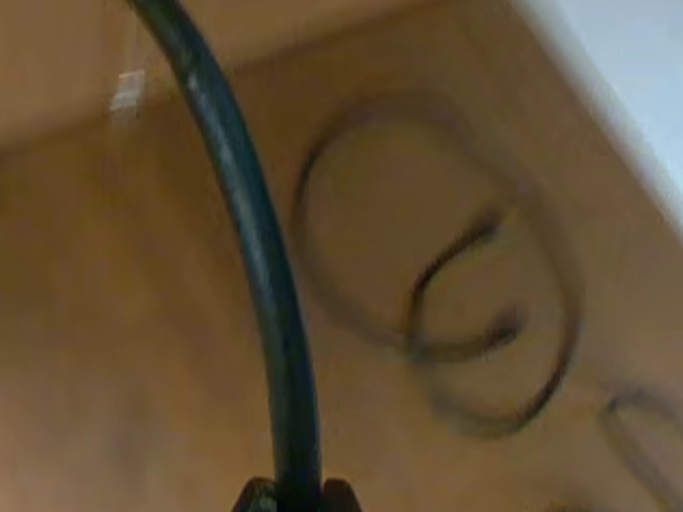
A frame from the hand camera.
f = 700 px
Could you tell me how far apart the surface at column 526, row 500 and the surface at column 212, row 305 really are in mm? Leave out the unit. 269
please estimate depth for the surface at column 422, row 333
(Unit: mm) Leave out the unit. 535
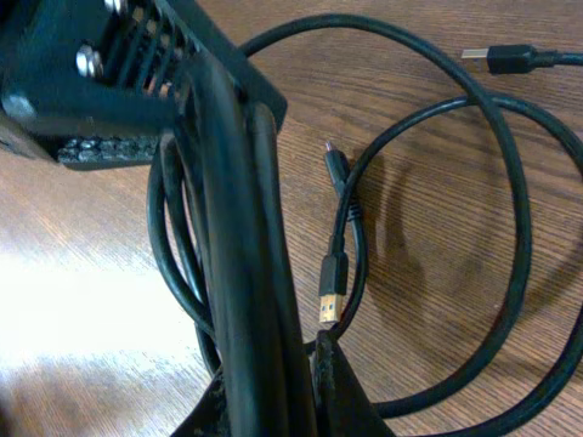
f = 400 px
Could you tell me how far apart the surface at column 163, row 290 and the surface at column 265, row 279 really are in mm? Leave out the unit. 226
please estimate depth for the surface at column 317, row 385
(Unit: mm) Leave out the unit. 69
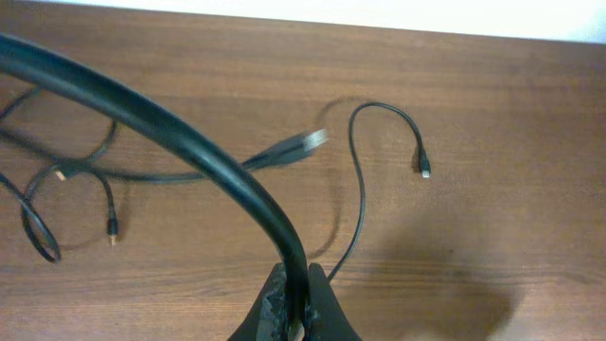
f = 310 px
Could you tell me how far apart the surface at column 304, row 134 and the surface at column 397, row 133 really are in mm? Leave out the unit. 145
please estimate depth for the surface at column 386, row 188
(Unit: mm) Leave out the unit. 450
